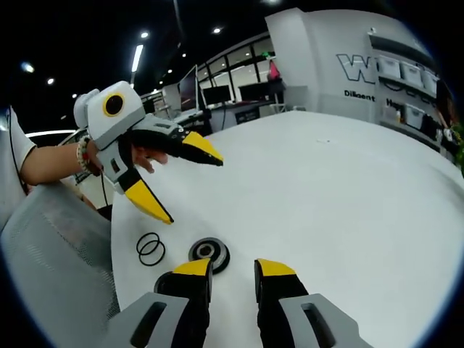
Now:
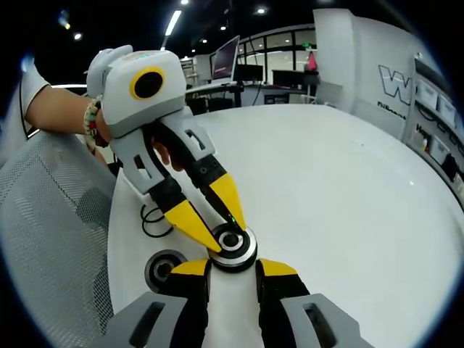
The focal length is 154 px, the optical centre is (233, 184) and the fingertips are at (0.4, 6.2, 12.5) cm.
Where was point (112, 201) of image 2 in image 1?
[111, 241]
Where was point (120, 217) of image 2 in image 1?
[120, 253]
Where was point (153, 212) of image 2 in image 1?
[147, 245]
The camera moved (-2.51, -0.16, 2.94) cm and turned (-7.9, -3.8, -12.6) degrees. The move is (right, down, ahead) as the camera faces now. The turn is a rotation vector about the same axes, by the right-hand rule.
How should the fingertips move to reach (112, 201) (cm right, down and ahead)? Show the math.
Same point in image 1: (111, 241)
Lens distortion: too large to triangulate
Estimated depth ≈ 18.5 cm
Right of the camera ≈ -19.0 cm
Down from the camera ≈ 2.7 cm
Offset = (right, down, depth) - fingertips = (-19.0, 2.7, 18.5) - (0.4, 6.2, 12.5) = (-19.4, -3.5, 6.0) cm
Is that point where the fingertips would close? no
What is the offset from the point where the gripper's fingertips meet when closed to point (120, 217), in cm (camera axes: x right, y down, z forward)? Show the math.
Same point in image 1: (120, 253)
Lens distortion: too large to triangulate
Estimated depth ≈ 16.2 cm
Right of the camera ≈ -15.2 cm
Down from the camera ≈ 4.4 cm
Offset = (right, down, depth) - fingertips = (-15.2, 4.4, 16.2) - (0.4, 6.2, 12.5) = (-15.6, -1.8, 3.7) cm
Is that point where the fingertips would close? no
